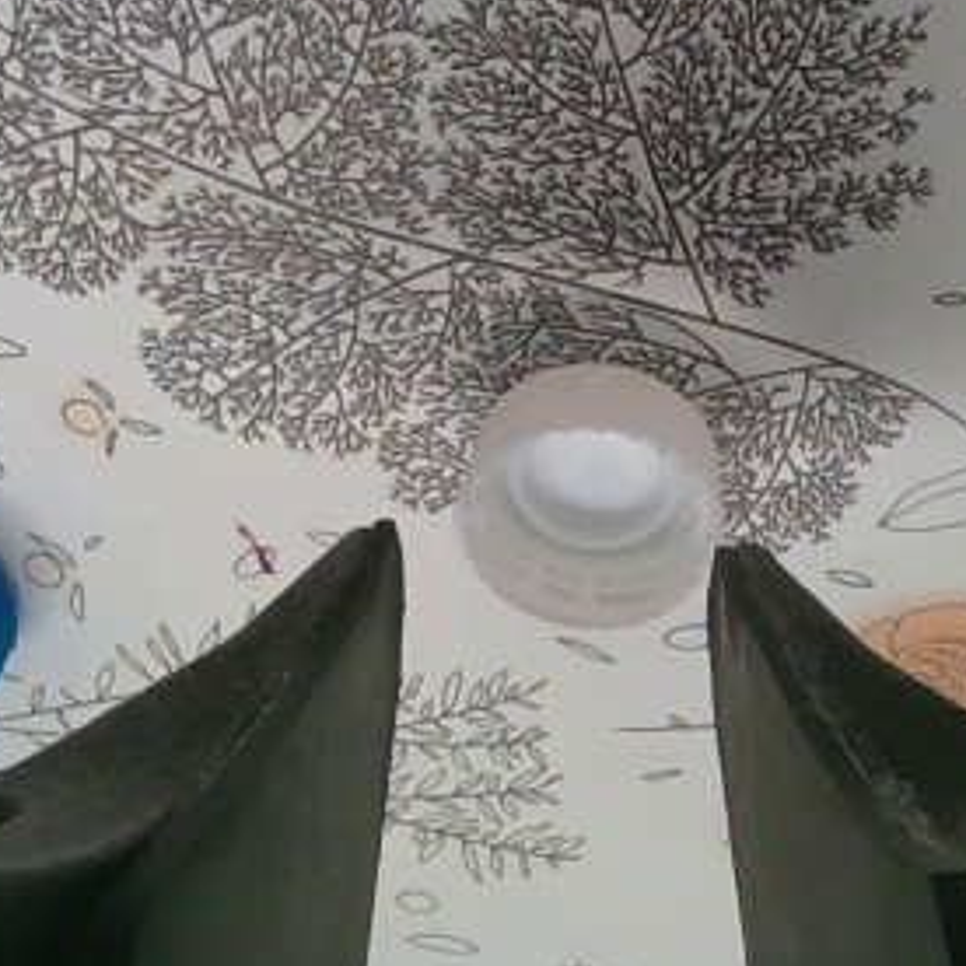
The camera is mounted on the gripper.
* **the white cap at [589, 481] grip opening (millimetres):** 30
* **the white cap at [589, 481] camera distance (millimetres):** 157
